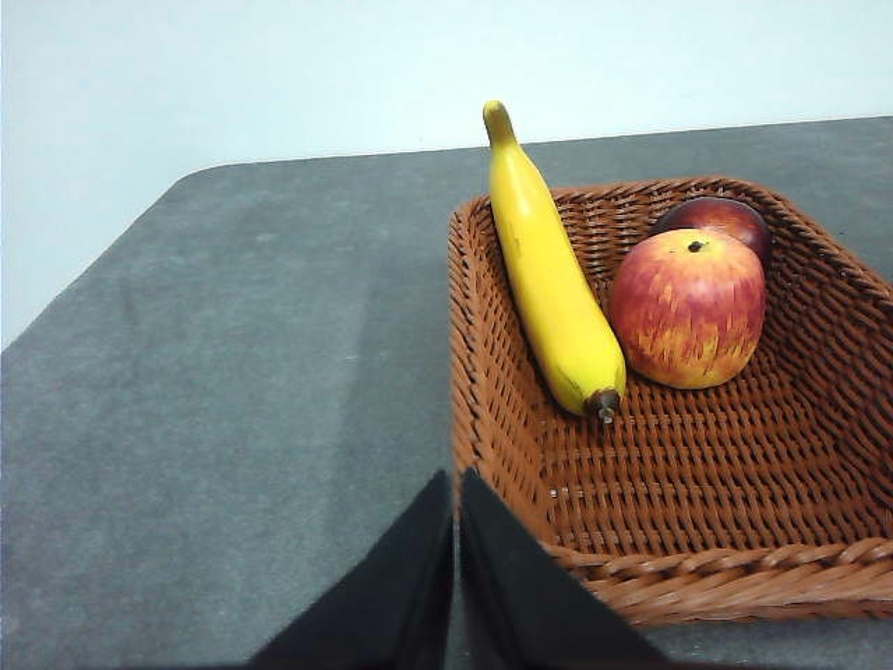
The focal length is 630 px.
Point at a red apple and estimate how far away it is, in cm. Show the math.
Location: (687, 309)
Edges: (687, 231), (687, 388)
Apparent span = 388 - 231 = 157 px
Physical span: about 7.4 cm
Distance = focal length * physical span / apparent span = 630 * 7.4 / 157 = 29.7 cm
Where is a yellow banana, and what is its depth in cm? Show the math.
Location: (551, 279)
Edges: (507, 271), (569, 243)
Apparent span = sqrt((569 - 507)^2 + (271 - 243)^2) = 68 px
Physical span: about 3.6 cm
Distance = focal length * physical span / apparent span = 630 * 3.6 / 68 = 33.4 cm
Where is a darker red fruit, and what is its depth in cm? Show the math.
Location: (719, 215)
Edges: (672, 209), (769, 239)
Apparent span = sqrt((769 - 672)^2 + (239 - 209)^2) = 102 px
Physical span: about 5.2 cm
Distance = focal length * physical span / apparent span = 630 * 5.2 / 102 = 32.1 cm
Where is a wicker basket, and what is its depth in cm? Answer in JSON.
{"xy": [670, 560], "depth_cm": 17.5}
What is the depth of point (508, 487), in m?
0.220
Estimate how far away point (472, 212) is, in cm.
37.5
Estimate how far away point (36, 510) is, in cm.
28.0
